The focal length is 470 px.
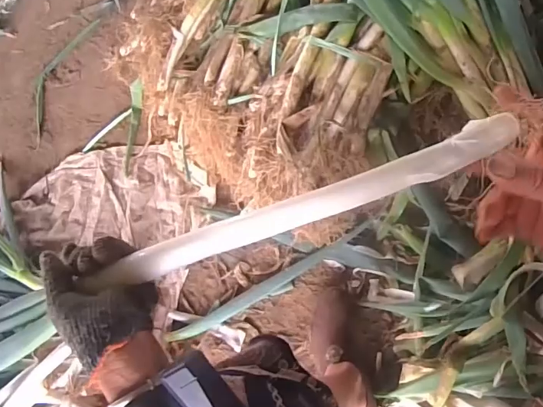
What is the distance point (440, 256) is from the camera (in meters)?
0.71

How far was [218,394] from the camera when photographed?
28.1 cm

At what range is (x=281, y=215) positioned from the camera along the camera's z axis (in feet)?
0.97

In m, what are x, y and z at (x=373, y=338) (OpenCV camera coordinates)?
(0.156, 0.218, 0.727)

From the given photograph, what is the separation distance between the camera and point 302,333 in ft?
2.54

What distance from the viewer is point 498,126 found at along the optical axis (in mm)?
263

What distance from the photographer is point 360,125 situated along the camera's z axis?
662mm

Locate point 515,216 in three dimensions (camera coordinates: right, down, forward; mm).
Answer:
(167, 9, 294)

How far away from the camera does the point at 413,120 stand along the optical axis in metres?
0.69

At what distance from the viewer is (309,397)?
0.43 m

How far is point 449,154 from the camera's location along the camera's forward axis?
0.27 m
